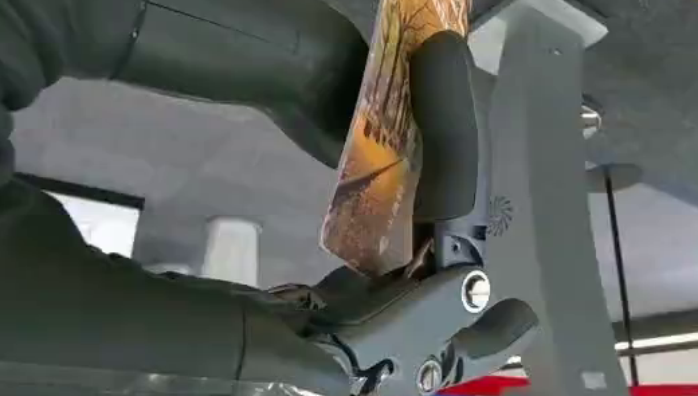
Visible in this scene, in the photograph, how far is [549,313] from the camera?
106.6cm

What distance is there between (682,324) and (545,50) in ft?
14.533

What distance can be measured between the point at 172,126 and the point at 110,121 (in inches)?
7.76

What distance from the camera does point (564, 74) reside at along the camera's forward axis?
1.319 meters

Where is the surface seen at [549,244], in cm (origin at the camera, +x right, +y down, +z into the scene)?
(40.6, 9.5, 113.9)

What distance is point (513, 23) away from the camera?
1314 millimetres

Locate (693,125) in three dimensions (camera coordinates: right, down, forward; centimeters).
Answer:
(116.6, -24.4, 183.7)

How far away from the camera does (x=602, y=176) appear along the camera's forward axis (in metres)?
2.243

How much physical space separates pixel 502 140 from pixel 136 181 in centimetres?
172.5

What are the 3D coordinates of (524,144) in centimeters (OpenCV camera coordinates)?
(37.4, -11.4, 120.2)

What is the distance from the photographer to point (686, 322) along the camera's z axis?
4.698 metres

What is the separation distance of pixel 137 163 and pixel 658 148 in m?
1.953

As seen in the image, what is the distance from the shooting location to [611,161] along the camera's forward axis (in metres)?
2.135

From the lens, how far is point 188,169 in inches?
92.66

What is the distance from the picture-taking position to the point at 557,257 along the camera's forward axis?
1139mm

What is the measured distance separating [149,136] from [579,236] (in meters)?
1.514

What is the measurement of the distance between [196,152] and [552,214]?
1.426 m

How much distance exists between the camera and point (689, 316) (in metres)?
4.711
